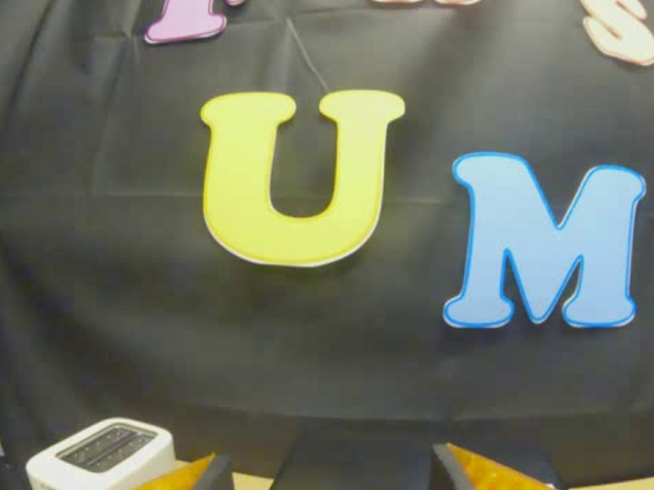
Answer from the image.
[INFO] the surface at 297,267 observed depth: 72.6 centimeters
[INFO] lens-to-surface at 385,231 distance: 71.8 centimeters
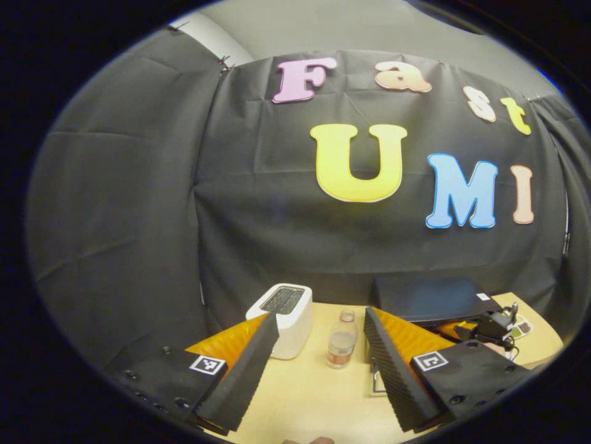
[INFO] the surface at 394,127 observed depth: 59.6 centimeters
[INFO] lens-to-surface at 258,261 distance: 79.3 centimeters
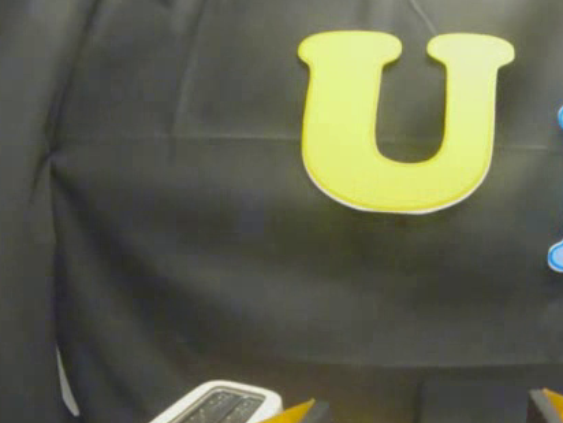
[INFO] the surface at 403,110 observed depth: 67.9 centimeters
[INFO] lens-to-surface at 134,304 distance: 81.7 centimeters
